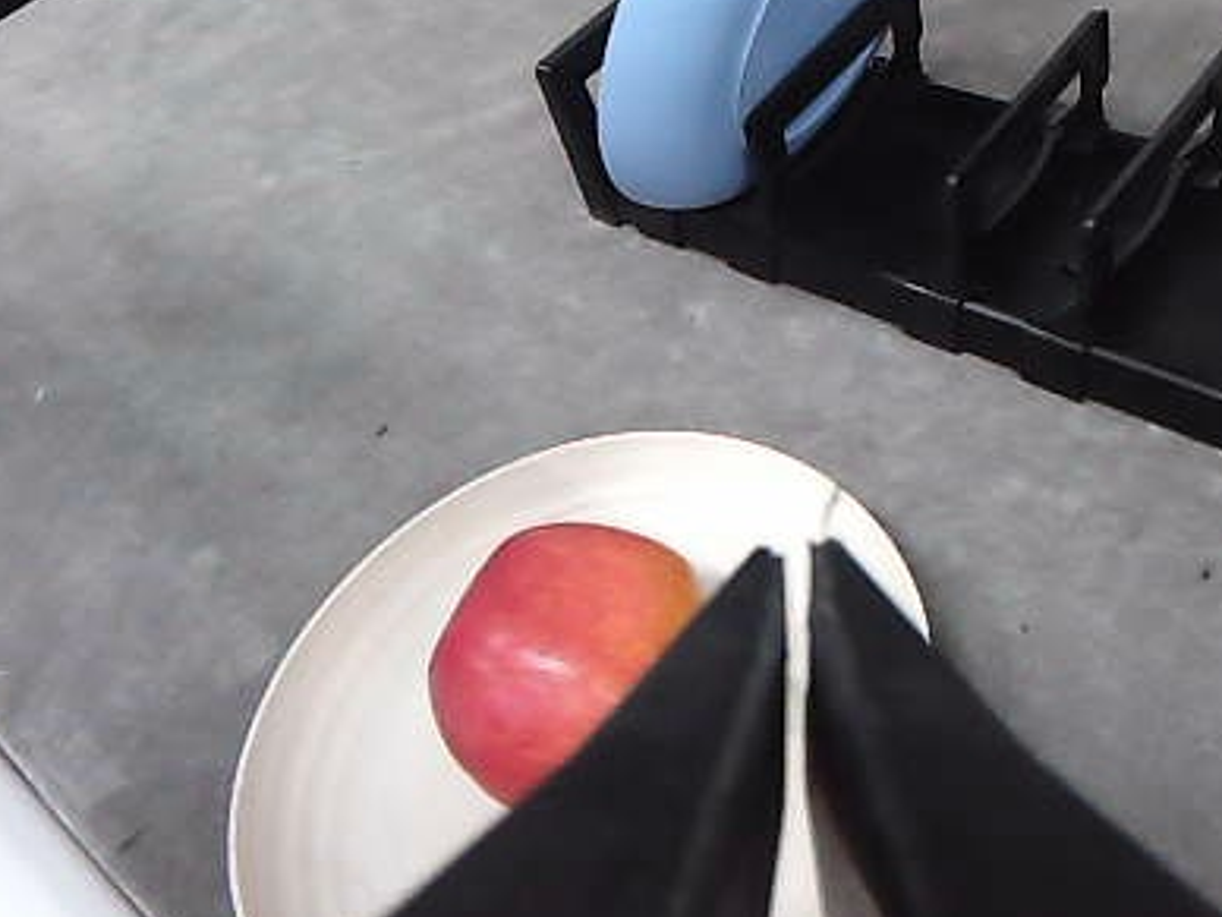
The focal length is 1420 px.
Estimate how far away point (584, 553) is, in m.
0.396
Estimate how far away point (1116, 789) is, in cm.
38.0
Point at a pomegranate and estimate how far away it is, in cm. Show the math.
Pixel: (552, 657)
Opposite edges: (451, 749), (636, 538)
Span in pixels = √((636 - 451)² + (749 - 538)²) = 281 px
True span ≈ 7.3 cm
Depth = focal length × true span / span in pixels = 1420 × 7.3 / 281 = 36.9 cm
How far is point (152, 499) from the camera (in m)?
0.532
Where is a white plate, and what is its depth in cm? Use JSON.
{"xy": [341, 792], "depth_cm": 41.3}
